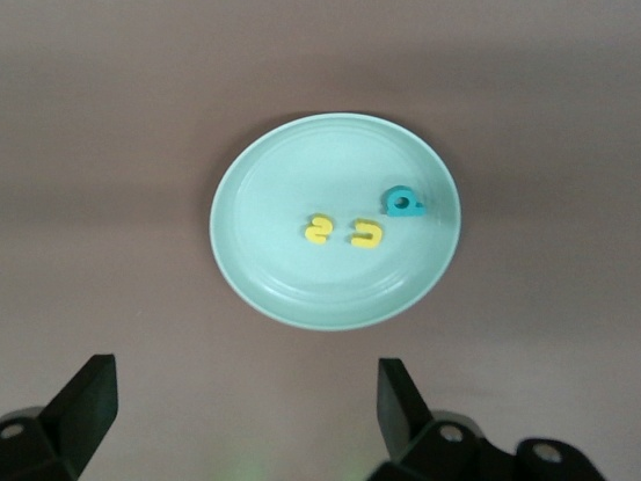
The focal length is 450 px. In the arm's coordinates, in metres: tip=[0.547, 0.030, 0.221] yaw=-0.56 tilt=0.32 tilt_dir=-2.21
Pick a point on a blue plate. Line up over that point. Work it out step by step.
Blue plate: at (333, 167)
Going straight down, the gripper lands at: (271, 168)
Offset right in the picture ≈ 0.048 m
Offset up in the picture ≈ 0.001 m
Picture right, in the arm's axes = (cos(yaw), sin(yaw)) = (cos(-0.56), sin(-0.56)) = (0.847, -0.531)
Picture up, in the arm's axes = (-sin(yaw), cos(yaw)) = (0.531, 0.847)
Move = offset right · picture right + offset up · picture up = 0.048 · (0.847, -0.531) + 0.001 · (0.531, 0.847) = (0.041, -0.025) m
New position = tip + move = (0.547, 0.030) + (0.041, -0.025) = (0.588, 0.005) m
Length of the move = √(0.041² + (-0.025)²) = 0.048 m
Lined up to begin with (within 0.02 m)? 0.048 ≥ 0.02, so no
